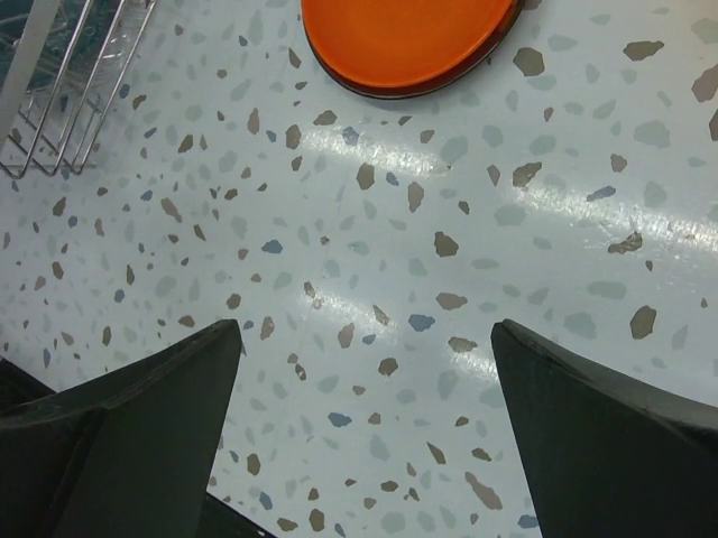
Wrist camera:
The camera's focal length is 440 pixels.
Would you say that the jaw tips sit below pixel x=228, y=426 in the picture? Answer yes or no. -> No.
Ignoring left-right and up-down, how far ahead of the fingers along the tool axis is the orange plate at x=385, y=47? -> Approx. 228 millimetres.
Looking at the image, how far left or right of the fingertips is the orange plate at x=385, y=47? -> 13 millimetres right.
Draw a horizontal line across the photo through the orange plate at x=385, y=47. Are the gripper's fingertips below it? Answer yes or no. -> Yes.
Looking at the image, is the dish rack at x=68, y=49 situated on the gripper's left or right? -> Left.
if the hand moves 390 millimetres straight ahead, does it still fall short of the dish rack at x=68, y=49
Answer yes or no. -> No.
